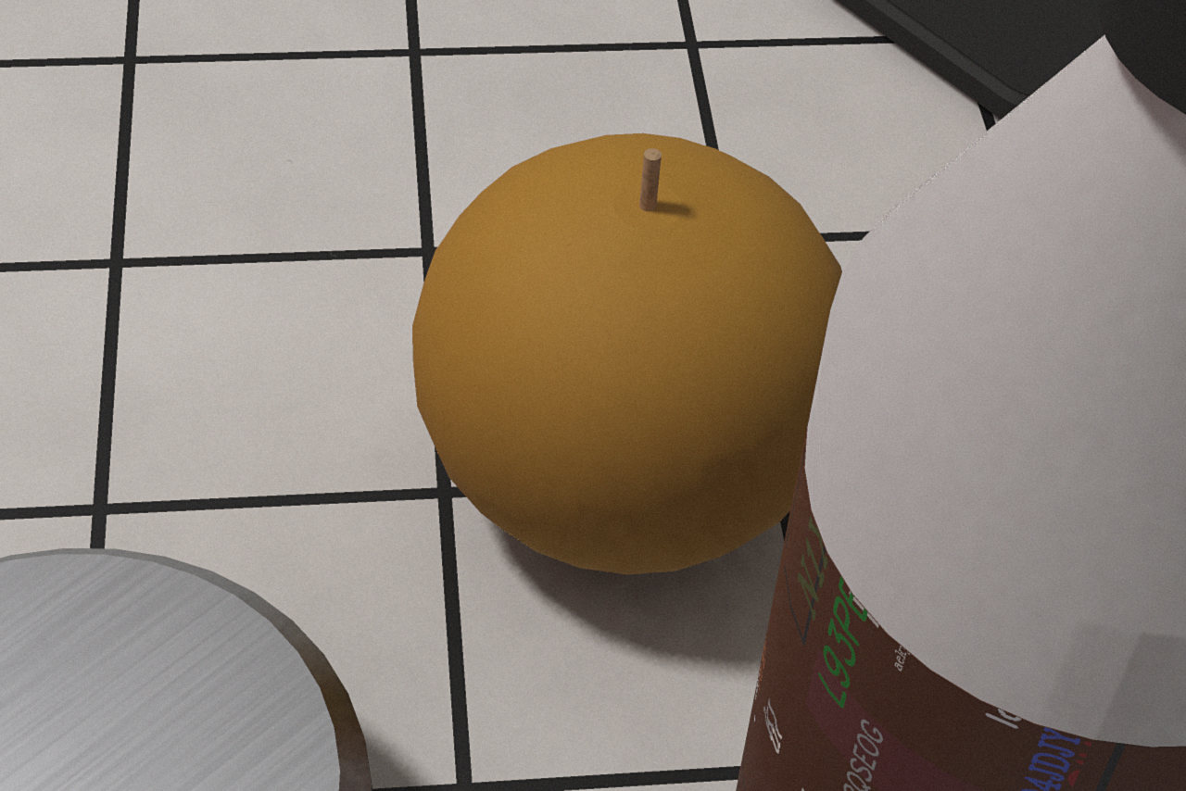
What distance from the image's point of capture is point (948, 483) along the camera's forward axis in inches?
7.46

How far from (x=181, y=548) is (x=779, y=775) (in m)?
0.13

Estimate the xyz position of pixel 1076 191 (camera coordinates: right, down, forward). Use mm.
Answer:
(41, -17, 179)

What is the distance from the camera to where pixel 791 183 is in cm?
40.6

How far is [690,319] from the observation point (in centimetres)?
29.9

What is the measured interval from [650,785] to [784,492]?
49 millimetres

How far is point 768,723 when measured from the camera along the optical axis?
0.805ft

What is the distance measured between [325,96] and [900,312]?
24.1 centimetres

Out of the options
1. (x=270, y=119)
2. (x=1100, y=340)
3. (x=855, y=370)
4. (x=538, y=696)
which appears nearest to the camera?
(x=1100, y=340)

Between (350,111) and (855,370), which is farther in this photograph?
(350,111)

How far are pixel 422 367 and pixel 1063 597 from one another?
151 mm

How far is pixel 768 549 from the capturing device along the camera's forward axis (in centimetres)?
34.8

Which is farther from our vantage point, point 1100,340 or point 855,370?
point 855,370

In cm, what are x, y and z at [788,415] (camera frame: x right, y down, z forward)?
(2.9, 0.3, 30.7)

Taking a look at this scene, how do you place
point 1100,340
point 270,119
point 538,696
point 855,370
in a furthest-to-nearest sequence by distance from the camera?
1. point 270,119
2. point 538,696
3. point 855,370
4. point 1100,340

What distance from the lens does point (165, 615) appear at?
0.29 metres

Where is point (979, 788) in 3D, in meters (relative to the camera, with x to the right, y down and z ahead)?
(0.039, 0.040, 0.211)

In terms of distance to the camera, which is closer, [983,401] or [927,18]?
[983,401]

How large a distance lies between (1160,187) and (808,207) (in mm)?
230

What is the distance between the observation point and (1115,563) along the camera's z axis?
18.4 centimetres

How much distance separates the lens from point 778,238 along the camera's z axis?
0.31 meters

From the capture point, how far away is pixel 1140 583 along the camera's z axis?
18.4 centimetres

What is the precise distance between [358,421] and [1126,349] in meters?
0.20
